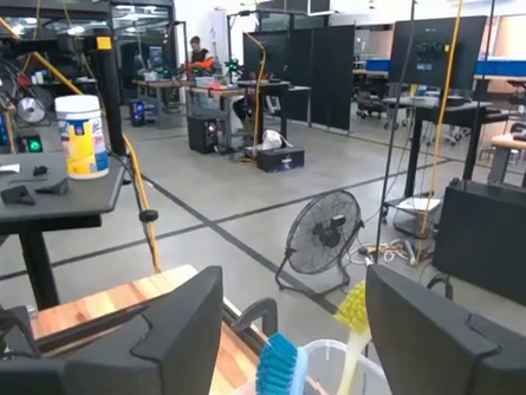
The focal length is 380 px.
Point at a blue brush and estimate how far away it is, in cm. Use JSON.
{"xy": [281, 368], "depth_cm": 38.4}
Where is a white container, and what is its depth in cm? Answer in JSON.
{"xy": [79, 112], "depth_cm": 96.4}
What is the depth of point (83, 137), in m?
0.987
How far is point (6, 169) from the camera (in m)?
1.078
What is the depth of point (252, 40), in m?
4.729
